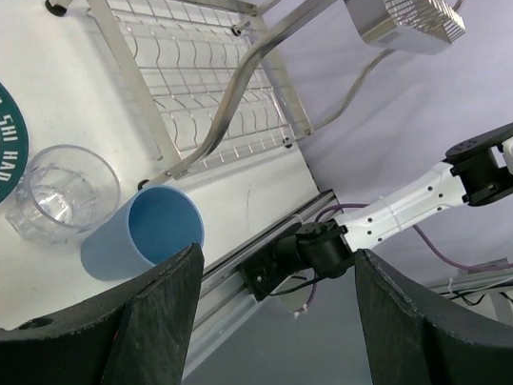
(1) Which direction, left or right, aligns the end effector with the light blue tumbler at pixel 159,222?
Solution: left
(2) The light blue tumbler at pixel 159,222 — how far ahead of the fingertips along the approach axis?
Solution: about 0.173 m
